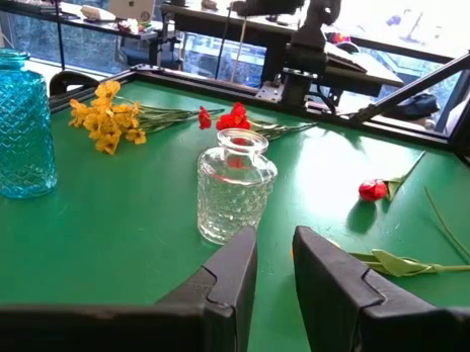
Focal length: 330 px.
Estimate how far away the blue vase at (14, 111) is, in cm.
30.6
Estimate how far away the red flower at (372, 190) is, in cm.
44.8
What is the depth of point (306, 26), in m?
0.640
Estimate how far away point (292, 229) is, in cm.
36.8
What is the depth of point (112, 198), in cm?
36.2
